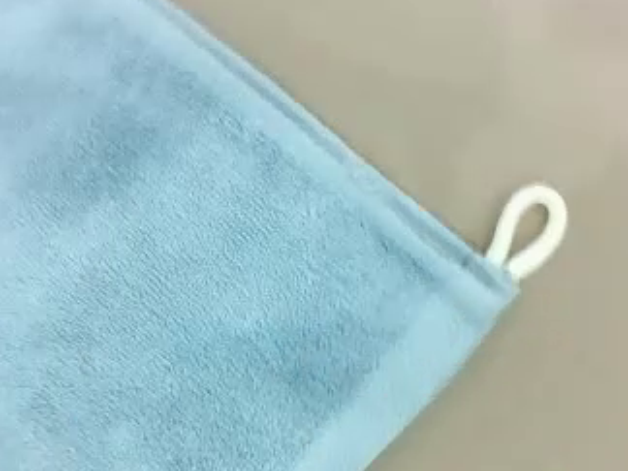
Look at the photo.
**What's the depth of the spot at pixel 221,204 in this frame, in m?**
approx. 0.220 m

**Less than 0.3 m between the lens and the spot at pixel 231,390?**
yes

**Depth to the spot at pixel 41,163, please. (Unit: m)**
approx. 0.218 m

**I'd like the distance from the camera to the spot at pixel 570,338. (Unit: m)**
approx. 0.223 m

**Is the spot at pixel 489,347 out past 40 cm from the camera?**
no

